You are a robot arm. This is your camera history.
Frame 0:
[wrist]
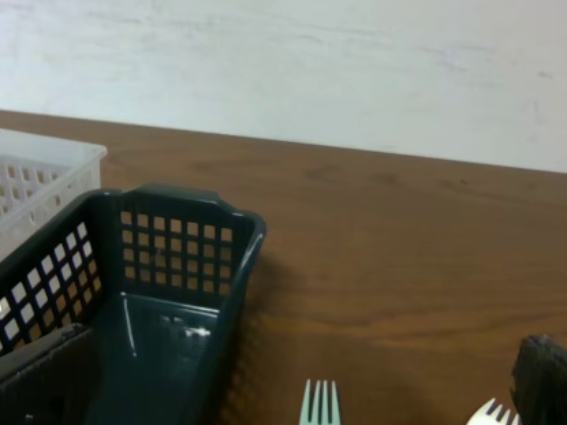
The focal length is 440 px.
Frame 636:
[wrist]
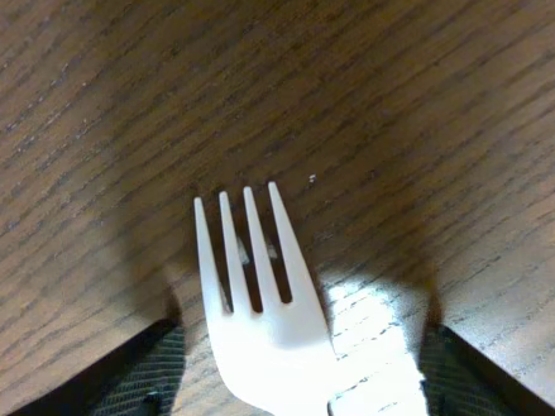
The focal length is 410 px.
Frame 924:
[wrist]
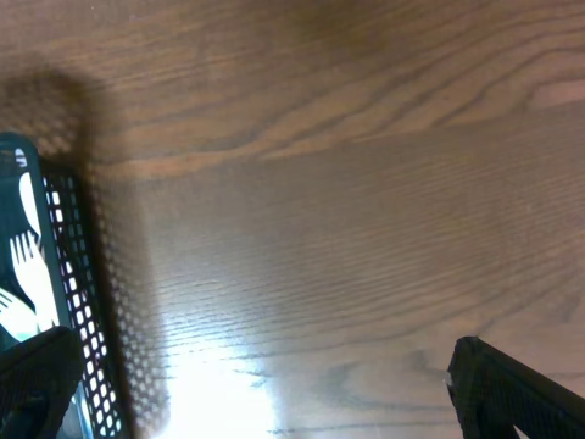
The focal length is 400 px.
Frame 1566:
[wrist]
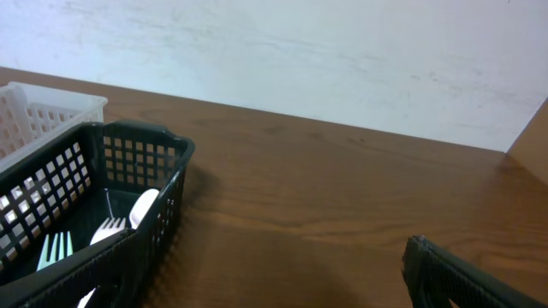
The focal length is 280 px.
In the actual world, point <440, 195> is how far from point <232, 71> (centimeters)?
44.4 centimetres

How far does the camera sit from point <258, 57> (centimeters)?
55.7 centimetres

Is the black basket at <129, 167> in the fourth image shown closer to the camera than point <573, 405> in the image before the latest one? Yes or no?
no

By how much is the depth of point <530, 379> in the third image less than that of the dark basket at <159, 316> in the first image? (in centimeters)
25.2 centimetres

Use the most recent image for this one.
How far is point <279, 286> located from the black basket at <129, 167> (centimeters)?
21.1 centimetres

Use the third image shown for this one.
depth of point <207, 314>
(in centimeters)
32.5 centimetres

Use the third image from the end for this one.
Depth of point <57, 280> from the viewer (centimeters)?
9.4 centimetres

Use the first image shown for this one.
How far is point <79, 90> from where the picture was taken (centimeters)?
60.6 centimetres

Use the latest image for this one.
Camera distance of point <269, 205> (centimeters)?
36.0 centimetres

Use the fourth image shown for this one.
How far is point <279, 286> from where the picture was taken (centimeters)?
26.7 centimetres

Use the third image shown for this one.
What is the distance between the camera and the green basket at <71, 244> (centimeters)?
26.8 centimetres

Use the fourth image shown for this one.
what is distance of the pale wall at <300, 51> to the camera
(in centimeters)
54.8 centimetres

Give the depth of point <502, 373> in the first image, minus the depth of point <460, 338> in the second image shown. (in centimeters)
21.9 centimetres

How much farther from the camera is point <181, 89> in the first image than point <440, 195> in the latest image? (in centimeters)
14.5 centimetres

